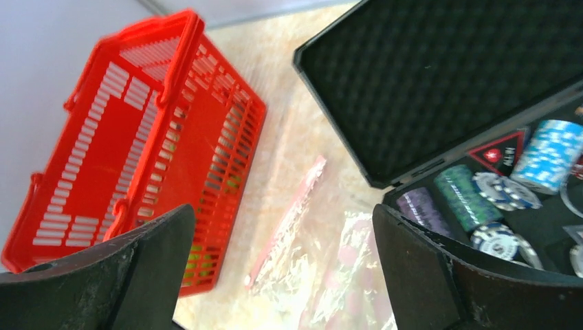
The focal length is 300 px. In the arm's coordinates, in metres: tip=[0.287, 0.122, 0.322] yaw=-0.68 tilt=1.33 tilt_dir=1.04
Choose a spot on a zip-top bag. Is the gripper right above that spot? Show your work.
Zip-top bag: at (323, 288)
Where the gripper would land: (405, 264)
Gap right in the picture ≈ -0.123 m
Gap up in the picture ≈ -0.030 m
Picture right, in the arm's axes = (cos(yaw), sin(yaw)) = (cos(-0.68), sin(-0.68)) = (0.778, -0.629)
Picture up, in the arm's axes = (-sin(yaw), cos(yaw)) = (0.629, 0.778)
Move = gap right × picture right + gap up × picture up = -0.123 × (0.778, -0.629) + (-0.030) × (0.629, 0.778) = (-0.115, 0.054) m
Goal = tip + move = (0.287, 0.122) + (-0.115, 0.054) = (0.172, 0.176) m
Distance to move = √((-0.115)² + 0.054²) = 0.127 m
Lined up (within 0.02 m)? 0.127 ≥ 0.02, so no
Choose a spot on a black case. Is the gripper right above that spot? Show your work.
Black case: at (440, 76)
Where the gripper would land: (405, 264)
Gap right in the picture ≈ 0.090 m
Gap up in the picture ≈ 0.202 m
Picture right, in the arm's axes = (cos(yaw), sin(yaw)) = (cos(-0.68), sin(-0.68)) = (0.778, -0.629)
Picture up, in the arm's axes = (-sin(yaw), cos(yaw)) = (0.629, 0.778)
Move = gap right × picture right + gap up × picture up = 0.090 × (0.778, -0.629) + 0.202 × (0.629, 0.778) = (0.197, 0.101) m
Goal = tip + move = (0.287, 0.122) + (0.197, 0.101) = (0.484, 0.223) m
Distance to move = √(0.197² + 0.101²) = 0.221 m
Lined up (within 0.02 m)? 0.221 ≥ 0.02, so no
